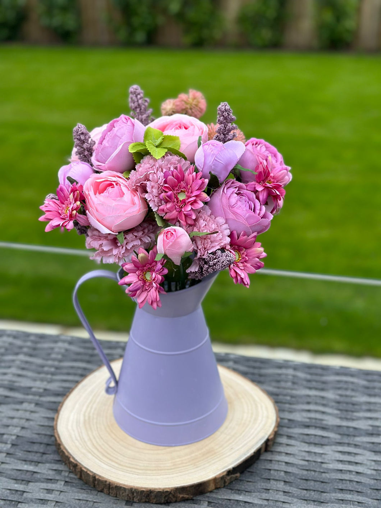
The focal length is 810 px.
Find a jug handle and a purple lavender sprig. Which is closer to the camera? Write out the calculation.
Jug handle: at (89, 328), depth ≈ 101.2 cm
Purple lavender sprig: at (212, 264), depth ≈ 86.3 cm
Compare the depths: 86.3 < 101.2
Closer: purple lavender sprig
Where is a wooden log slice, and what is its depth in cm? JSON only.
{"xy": [161, 462], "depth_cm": 97.3}
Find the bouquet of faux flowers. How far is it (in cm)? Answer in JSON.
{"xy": [169, 195], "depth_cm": 85.3}
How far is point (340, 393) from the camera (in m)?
1.15
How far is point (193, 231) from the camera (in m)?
0.87
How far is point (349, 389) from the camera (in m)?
1.16
